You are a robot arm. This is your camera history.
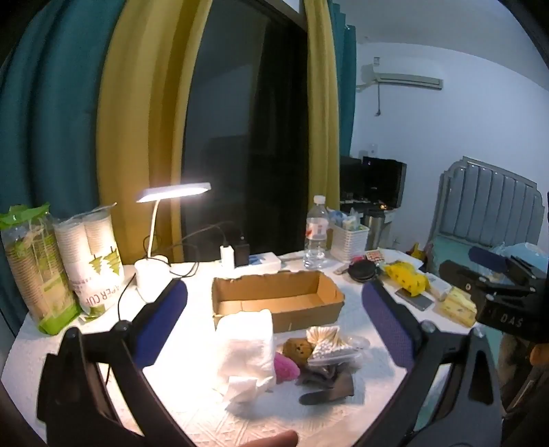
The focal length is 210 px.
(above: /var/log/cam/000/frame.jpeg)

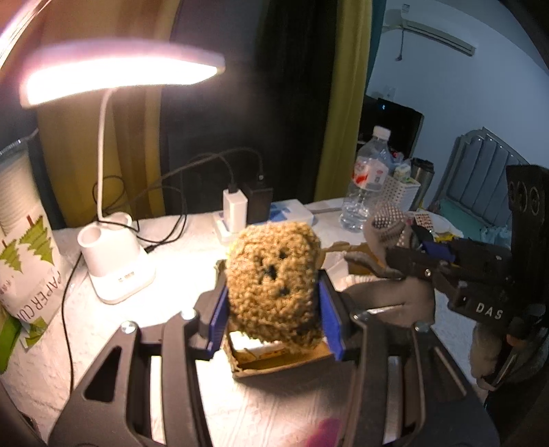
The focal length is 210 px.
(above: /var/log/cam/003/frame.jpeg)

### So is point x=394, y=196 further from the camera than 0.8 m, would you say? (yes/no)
no

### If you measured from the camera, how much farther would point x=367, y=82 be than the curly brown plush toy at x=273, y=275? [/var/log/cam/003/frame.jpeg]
1.131 m

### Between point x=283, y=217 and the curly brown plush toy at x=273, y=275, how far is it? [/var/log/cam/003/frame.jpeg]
0.294 m

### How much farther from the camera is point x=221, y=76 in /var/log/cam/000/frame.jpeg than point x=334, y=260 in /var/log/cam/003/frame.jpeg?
0.521 m

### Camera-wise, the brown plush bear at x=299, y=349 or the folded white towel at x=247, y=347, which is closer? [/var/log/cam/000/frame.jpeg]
the folded white towel

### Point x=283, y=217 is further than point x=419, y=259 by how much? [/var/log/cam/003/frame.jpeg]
0.268 m

